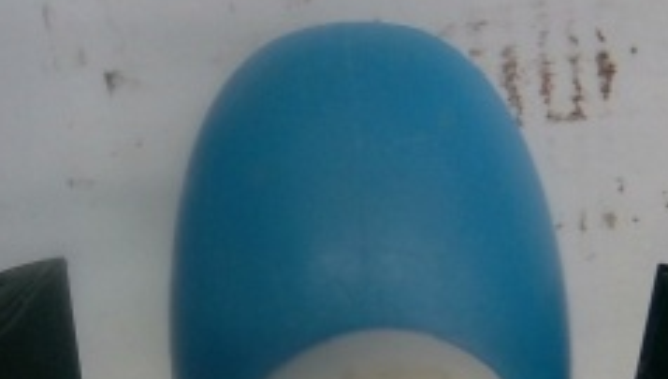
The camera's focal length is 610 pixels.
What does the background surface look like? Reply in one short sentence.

It is a whitish surface with scattered dark and brownish marks.

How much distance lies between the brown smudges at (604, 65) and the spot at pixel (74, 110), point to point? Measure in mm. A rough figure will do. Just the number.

196

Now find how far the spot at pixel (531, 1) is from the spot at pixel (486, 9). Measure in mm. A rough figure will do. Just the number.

16

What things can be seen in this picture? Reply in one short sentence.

A smooth blue rounded object with a pale part at the bottom edge, dark gripper fingers at both sides, and brown marks on the background.

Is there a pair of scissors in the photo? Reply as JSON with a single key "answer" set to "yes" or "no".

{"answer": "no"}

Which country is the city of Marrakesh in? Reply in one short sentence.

Marrakesh is in Morocco.

